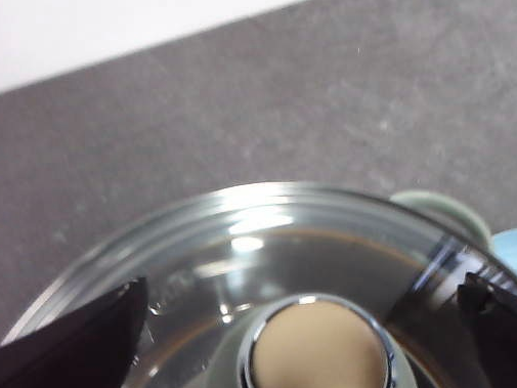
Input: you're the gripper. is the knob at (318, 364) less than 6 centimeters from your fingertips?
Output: yes
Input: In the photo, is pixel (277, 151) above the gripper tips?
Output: yes
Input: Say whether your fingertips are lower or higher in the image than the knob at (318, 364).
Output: higher
